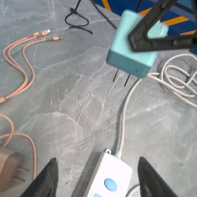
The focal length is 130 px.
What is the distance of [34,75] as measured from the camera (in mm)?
266

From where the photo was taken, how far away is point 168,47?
9.6 cm

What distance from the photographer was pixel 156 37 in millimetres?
101

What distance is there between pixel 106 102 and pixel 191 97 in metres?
0.221

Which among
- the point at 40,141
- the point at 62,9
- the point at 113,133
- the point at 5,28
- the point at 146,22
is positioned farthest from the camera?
the point at 62,9

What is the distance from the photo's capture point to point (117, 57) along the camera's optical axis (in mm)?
115

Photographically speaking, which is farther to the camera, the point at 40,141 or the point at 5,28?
the point at 5,28

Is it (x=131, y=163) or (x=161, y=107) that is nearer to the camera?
(x=131, y=163)

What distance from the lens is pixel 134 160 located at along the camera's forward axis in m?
0.243

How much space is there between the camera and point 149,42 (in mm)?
100

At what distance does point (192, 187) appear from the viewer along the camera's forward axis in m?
0.242

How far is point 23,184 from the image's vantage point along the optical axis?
0.200 meters

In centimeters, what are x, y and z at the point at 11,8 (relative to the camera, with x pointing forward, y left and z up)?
(35.1, 24.5, 23.9)

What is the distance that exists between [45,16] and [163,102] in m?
0.389

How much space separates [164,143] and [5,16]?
484 millimetres

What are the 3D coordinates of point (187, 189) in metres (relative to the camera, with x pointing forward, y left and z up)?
(0.238, -0.158, -0.152)

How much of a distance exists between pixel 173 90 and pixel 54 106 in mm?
275

